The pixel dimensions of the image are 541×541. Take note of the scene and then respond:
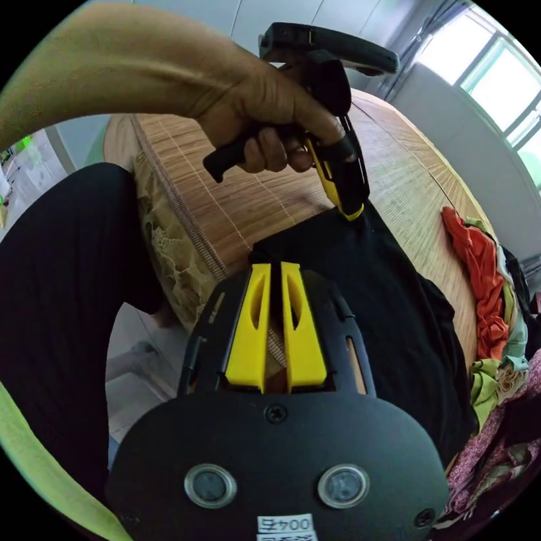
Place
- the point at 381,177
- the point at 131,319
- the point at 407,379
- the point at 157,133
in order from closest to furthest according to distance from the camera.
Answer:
the point at 407,379, the point at 157,133, the point at 381,177, the point at 131,319

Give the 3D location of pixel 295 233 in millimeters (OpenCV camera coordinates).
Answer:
(40, -60, 293)

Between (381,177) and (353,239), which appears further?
(381,177)

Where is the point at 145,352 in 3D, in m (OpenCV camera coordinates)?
(-0.679, 0.435, 0.804)

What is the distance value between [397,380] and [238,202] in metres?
0.430

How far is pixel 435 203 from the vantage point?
0.577 m

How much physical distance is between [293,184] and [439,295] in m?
0.422

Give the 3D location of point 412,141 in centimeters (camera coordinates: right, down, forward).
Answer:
(96.9, -90.7, 85.3)

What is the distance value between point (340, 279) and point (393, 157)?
736 millimetres

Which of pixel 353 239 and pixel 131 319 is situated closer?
pixel 353 239

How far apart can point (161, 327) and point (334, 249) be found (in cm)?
106.6

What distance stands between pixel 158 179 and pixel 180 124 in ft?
0.725

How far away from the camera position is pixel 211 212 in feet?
0.987

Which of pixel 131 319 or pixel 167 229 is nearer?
pixel 167 229

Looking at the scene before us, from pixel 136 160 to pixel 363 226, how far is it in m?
0.544

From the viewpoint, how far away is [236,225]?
304mm

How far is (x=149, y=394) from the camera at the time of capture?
0.741 metres

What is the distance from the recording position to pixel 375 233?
334 millimetres

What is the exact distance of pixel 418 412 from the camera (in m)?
0.222

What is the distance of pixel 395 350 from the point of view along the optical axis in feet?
0.846

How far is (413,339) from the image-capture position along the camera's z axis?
0.274 m

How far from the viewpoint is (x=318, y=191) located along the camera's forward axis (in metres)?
0.384

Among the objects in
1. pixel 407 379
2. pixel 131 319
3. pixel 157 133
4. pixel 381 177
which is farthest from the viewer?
pixel 131 319
